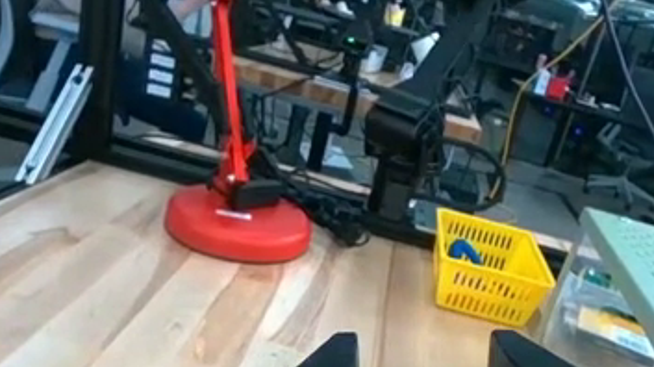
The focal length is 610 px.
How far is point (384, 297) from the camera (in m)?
0.580
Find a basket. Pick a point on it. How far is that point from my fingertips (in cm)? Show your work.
Where the fingertips would meet: at (439, 364), depth ≈ 10.9 cm
Basket: at (497, 291), depth ≈ 58.2 cm
Forward = object depth - fingertip depth = 58.2 - 10.9 = 47.3 cm
Right of the fingertips ≈ 10.1 cm
Down from the fingertips ≈ 1.1 cm
Distance = √(forward² + right² + down²) = √(47.3² + 10.1² + 1.1²) = 48.4 cm
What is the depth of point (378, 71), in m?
1.872
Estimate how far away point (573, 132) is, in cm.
406.5
